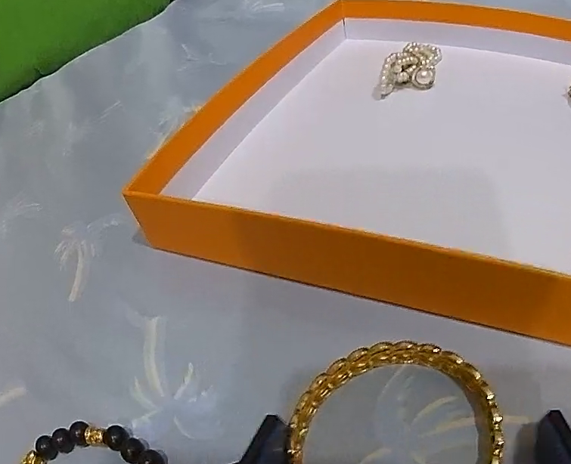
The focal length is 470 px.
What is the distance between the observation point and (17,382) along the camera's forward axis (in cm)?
16.4

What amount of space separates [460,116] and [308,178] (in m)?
0.082

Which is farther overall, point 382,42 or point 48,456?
point 382,42

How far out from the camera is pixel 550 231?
15.3 cm

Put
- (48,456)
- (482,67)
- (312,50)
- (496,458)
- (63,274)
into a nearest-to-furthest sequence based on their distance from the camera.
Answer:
(496,458) < (48,456) < (63,274) < (482,67) < (312,50)

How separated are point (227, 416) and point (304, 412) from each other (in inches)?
0.98

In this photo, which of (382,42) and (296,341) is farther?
(382,42)

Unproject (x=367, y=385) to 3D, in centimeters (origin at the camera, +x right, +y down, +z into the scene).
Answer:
(2.3, 4.4, 12.9)

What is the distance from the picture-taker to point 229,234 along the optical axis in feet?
0.524

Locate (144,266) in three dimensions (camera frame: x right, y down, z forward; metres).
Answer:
(-0.059, 0.012, 0.189)

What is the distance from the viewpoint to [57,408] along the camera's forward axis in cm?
15.0

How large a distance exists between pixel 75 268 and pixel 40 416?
0.071 m

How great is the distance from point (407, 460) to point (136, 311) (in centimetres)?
11.3

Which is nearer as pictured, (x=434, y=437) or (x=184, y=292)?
(x=434, y=437)

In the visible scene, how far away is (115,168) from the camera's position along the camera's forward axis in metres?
0.253

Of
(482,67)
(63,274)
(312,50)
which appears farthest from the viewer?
(312,50)

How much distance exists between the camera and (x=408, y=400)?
0.122m

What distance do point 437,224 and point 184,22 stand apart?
1.040ft

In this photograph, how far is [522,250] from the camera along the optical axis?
15.1 cm

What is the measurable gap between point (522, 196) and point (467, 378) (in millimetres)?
86

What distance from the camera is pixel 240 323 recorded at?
0.156m

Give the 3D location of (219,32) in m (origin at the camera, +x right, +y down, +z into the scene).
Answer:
(-0.060, -0.158, 0.350)

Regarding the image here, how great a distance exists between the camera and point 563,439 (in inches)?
3.21
